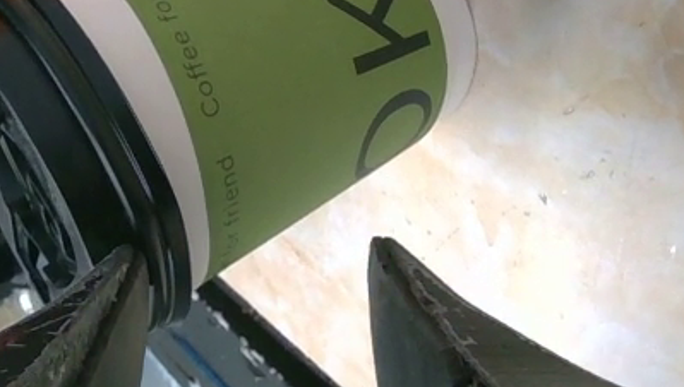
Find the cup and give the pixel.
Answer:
(292, 77)

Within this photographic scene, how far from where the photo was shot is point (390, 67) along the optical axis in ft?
0.589

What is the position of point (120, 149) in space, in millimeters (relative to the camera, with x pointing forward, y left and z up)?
(134, 41, 8)

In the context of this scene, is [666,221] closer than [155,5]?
No

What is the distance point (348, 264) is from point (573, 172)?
0.127 metres

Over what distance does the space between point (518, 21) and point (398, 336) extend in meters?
0.106

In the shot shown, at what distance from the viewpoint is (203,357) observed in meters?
0.491

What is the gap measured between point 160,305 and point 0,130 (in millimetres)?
56

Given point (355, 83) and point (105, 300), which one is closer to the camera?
point (105, 300)

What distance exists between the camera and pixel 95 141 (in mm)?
133

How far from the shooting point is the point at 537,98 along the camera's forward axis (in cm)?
19.8

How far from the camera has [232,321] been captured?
435 mm

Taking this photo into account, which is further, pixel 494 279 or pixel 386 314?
pixel 494 279

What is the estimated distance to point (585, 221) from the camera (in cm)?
20.4

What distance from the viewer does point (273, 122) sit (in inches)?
6.13

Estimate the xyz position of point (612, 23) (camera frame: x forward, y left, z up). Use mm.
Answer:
(173, -62, 39)

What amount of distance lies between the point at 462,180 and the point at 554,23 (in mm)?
64

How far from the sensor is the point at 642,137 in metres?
0.180
